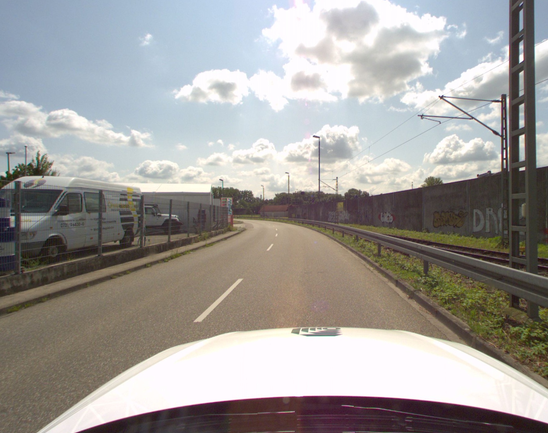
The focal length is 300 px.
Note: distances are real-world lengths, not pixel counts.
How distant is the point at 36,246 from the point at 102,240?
9.13 feet

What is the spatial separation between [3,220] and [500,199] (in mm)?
21548

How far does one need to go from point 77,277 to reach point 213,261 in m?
3.64

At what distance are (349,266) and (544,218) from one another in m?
13.2

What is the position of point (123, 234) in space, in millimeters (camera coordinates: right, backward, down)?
(-4842, -10624, 584)

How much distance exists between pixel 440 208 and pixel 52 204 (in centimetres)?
2393

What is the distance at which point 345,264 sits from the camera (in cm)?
858

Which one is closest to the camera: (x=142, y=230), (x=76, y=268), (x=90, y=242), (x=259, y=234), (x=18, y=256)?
(x=18, y=256)

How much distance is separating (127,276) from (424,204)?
24.2 m

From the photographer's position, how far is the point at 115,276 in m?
8.42

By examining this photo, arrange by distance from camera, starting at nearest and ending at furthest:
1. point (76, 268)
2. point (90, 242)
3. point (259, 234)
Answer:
1. point (76, 268)
2. point (90, 242)
3. point (259, 234)

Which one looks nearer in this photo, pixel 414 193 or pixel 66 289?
pixel 66 289

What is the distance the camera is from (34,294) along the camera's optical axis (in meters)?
6.50

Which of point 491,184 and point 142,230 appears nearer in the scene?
point 142,230

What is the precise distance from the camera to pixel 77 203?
28.1ft

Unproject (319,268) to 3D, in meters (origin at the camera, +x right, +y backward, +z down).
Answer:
(1.27, -8.13, 1.39)

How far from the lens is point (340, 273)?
7277 millimetres

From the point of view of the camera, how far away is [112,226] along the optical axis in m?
11.7

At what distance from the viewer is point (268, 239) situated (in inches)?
723

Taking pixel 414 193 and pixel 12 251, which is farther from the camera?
pixel 414 193

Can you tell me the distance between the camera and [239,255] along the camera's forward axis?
11.5 m

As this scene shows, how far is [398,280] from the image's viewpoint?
19.8 feet

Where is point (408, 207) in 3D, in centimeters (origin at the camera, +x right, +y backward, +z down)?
(1336, -2819, -81)
